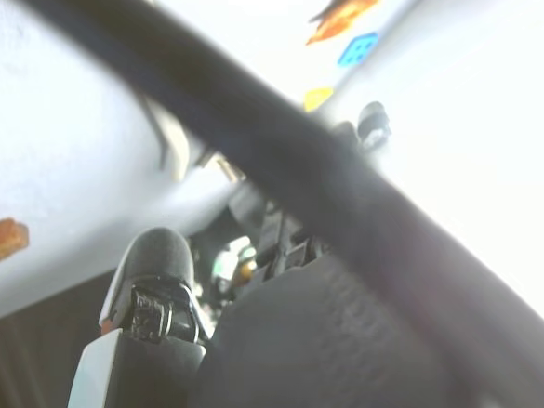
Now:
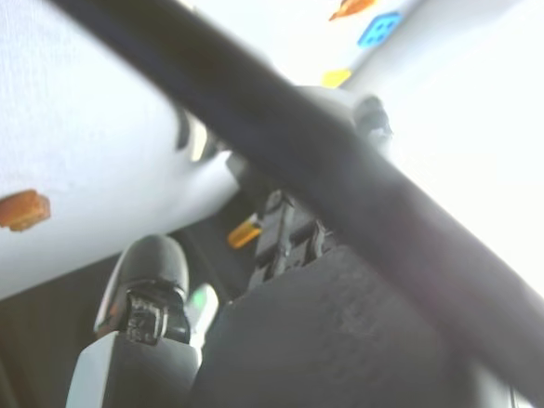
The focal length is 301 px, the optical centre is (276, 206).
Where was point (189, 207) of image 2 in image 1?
[176, 224]
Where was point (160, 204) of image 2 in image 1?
[146, 223]
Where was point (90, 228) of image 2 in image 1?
[74, 250]
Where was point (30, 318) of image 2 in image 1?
[14, 342]
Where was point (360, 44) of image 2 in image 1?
[340, 63]
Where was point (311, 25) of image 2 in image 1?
[288, 49]
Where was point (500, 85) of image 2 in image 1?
[478, 102]
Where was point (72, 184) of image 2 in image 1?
[51, 210]
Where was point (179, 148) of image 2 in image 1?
[161, 168]
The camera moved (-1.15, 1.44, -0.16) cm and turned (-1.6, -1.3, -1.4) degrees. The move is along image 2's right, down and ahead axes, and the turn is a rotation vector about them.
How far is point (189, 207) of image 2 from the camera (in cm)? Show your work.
Same point in image 1: (176, 224)
Lens distortion: small
With the camera's turn undone = (176, 224) rotated by (1.6, 1.3, 1.4) degrees = (183, 213)
Parallax in x = 183 − 189 = -6 px, too small to triangulate
Depth ≈ 70.0 cm
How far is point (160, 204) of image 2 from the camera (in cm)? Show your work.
Same point in image 1: (146, 223)
Lens distortion: small
With the camera's turn undone = (146, 223) rotated by (1.6, 1.3, 1.4) degrees = (154, 211)
Parallax in y = 211 − 204 = 7 px, too small to triangulate
Depth ≈ 57.3 cm
